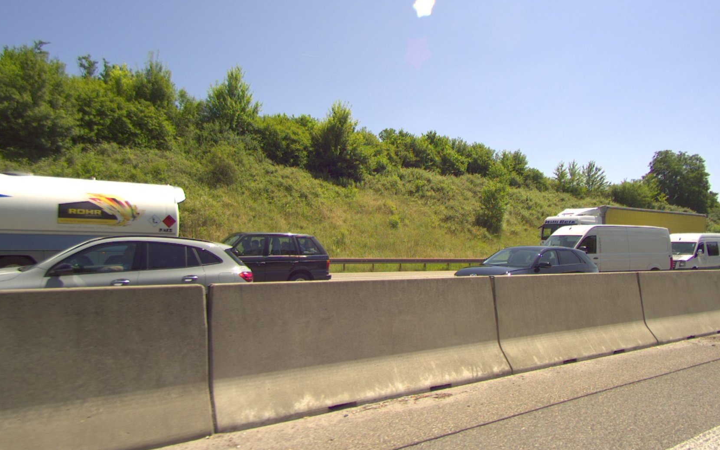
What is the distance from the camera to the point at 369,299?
4.38 m

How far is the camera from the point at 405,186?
4203cm

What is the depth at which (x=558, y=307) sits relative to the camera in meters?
6.09

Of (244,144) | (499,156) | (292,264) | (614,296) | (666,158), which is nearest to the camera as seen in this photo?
(614,296)

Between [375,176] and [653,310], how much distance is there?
35773 mm

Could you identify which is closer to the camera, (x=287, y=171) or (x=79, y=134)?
(x=79, y=134)

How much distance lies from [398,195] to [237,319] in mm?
36975

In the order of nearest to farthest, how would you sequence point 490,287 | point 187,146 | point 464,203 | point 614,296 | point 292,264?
1. point 490,287
2. point 614,296
3. point 292,264
4. point 187,146
5. point 464,203

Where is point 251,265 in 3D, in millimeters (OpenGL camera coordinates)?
(-1772, -627, -6855)

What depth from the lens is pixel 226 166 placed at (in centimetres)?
3204

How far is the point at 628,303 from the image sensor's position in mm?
7106

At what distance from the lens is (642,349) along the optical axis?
20.6 ft

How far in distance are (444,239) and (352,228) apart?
844 centimetres

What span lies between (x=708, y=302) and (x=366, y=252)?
20669 mm

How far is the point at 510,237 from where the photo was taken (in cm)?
4035

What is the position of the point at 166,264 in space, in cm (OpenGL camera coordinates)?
(-281, -55, -604)

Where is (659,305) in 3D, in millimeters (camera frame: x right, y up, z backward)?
(5206, -1345, -7603)

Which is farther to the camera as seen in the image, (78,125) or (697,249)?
(78,125)

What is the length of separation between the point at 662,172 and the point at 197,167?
75.8 meters

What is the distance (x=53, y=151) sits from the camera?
2664 centimetres

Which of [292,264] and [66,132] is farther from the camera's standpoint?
[66,132]

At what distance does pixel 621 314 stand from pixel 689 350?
0.93 meters

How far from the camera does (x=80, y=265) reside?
5457 millimetres
